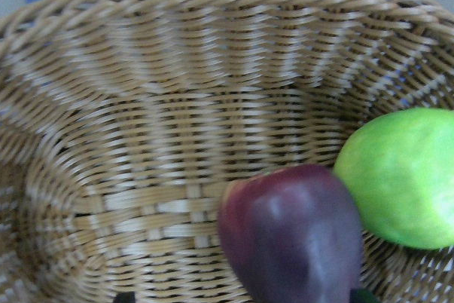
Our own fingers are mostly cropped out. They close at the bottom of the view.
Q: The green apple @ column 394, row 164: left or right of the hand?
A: Right, as far as I can tell.
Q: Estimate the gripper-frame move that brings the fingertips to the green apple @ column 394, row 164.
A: You'd move 8.3 cm to the right, 5.9 cm up and 3.2 cm forward.
